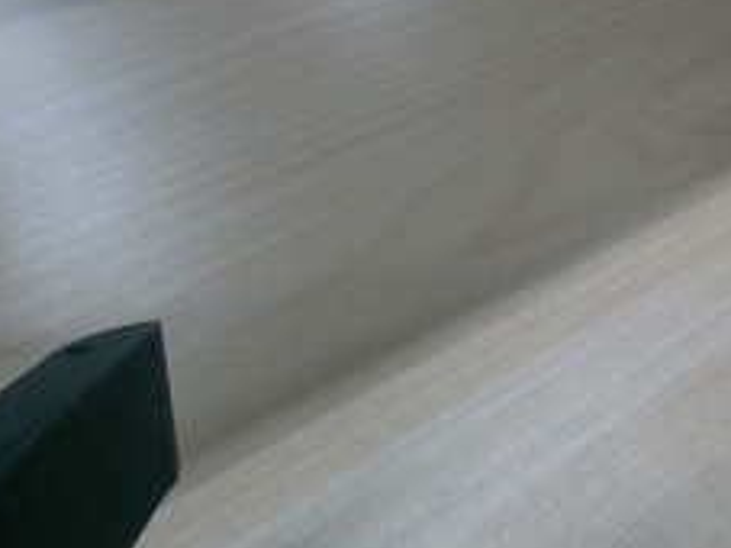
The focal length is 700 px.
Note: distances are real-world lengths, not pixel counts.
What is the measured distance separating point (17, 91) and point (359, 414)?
0.555 feet

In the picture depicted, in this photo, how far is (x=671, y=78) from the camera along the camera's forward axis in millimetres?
243

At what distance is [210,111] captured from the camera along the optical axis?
23.6 centimetres

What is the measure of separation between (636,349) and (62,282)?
14.5 cm

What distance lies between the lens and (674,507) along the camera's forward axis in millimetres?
138

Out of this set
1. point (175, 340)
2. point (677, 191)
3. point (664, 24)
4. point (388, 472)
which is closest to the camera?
point (388, 472)

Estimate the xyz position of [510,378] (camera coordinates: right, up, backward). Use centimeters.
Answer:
(3.4, -2.5, -16.2)

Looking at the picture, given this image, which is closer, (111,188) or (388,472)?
(388,472)

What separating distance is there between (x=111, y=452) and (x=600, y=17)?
25.8 centimetres

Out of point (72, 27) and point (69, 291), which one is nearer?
point (69, 291)

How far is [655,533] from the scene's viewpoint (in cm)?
13.5

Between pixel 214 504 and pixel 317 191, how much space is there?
0.096m

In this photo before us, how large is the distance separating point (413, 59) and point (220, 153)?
8.1cm

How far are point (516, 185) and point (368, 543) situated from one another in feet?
0.376

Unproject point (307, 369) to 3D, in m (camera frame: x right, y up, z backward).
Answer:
(-0.013, -0.022, -0.167)

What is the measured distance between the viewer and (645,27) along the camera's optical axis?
10.50 inches

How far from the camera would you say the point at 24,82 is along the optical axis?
24.9 centimetres

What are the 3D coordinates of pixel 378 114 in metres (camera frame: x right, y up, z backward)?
(0.005, 0.052, -0.232)

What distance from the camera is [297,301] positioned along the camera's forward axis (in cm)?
18.0

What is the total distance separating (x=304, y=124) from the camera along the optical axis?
22.9 centimetres

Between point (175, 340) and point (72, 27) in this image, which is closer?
point (175, 340)

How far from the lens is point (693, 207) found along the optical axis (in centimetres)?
19.7

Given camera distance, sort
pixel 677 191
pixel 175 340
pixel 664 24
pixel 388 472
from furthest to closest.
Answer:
1. pixel 664 24
2. pixel 677 191
3. pixel 175 340
4. pixel 388 472
